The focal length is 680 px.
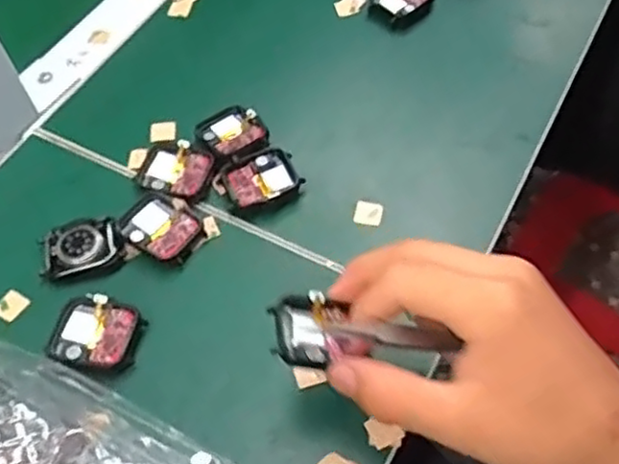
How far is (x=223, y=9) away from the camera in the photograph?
1.681 feet

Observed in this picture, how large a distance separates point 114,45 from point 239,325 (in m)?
0.247

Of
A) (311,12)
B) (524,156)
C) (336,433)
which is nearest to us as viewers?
(336,433)

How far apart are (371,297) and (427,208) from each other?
0.146 meters

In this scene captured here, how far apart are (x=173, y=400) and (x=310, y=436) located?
0.075 meters

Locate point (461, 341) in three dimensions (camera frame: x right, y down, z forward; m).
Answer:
(0.061, 0.044, 0.271)

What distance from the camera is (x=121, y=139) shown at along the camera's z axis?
44.9 centimetres

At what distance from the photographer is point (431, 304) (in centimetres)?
27.1

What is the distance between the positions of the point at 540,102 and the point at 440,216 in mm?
113

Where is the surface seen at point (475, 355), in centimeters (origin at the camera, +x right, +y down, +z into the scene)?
(6.6, 4.9, 26.7)

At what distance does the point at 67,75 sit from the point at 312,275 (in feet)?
0.776

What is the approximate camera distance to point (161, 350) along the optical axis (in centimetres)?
36.7

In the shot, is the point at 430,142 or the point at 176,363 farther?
the point at 430,142

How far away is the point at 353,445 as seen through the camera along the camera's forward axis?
33.1 centimetres

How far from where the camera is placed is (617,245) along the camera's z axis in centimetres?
123.8

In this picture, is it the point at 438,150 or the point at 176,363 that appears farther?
the point at 438,150

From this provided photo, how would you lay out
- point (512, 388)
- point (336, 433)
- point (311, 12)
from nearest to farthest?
point (512, 388)
point (336, 433)
point (311, 12)

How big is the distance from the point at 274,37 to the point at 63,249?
8.65 inches

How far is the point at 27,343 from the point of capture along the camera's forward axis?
14.38 inches

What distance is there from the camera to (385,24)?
0.489m

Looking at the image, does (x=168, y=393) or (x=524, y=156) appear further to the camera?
(x=524, y=156)

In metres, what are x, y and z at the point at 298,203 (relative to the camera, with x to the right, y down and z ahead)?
(-0.006, -0.017, 0.412)

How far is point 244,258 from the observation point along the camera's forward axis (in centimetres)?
39.0
